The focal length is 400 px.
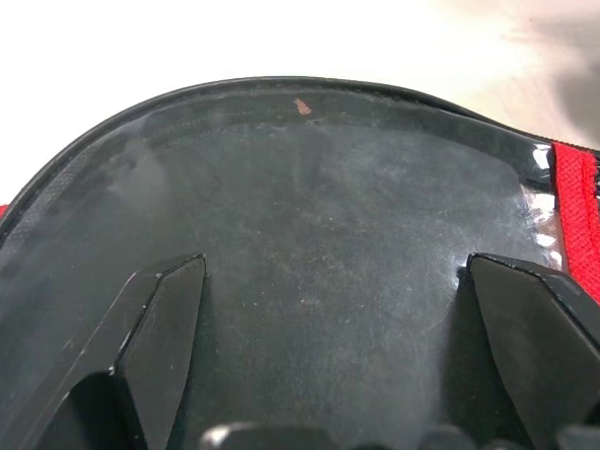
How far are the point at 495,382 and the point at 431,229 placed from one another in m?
0.043

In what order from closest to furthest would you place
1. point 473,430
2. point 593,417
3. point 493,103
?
point 593,417 < point 473,430 < point 493,103

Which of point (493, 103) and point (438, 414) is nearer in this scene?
point (438, 414)

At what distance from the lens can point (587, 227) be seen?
108 millimetres

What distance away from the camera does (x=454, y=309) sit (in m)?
0.098

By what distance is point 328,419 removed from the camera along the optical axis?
0.086m

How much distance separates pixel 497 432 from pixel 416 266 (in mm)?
42

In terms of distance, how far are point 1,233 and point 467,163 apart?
0.448ft

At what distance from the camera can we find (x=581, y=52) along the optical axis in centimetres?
18.0

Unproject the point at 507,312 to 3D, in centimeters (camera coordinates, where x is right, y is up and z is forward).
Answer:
(4.5, -1.9, 8.4)

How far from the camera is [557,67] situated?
0.173m

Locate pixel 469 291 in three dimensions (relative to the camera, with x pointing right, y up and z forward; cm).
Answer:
(4.3, -1.7, 10.1)

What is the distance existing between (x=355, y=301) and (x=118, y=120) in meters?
0.099

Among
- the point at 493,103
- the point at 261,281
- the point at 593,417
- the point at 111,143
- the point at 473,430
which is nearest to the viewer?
the point at 593,417

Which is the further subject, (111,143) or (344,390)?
(111,143)

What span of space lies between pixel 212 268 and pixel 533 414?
0.261ft

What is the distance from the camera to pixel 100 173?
12.5 cm

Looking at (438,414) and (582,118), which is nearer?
(438,414)

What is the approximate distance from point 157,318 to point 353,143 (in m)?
0.086

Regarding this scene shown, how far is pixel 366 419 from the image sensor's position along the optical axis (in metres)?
0.085

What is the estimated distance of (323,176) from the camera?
0.125m

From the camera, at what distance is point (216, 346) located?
0.096 metres

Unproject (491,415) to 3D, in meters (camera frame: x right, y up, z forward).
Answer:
(0.041, -0.041, 0.084)
